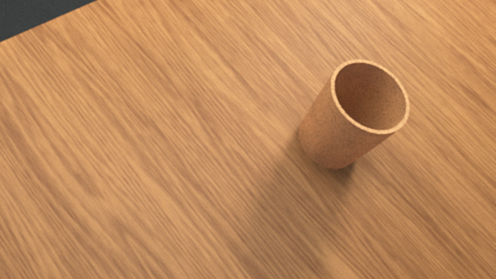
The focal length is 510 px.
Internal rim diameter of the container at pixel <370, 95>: 86 millimetres
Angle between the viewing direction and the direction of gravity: 31°
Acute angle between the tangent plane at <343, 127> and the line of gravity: 2°
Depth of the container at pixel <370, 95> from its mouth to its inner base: 102 millimetres
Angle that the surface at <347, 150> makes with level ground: 86°
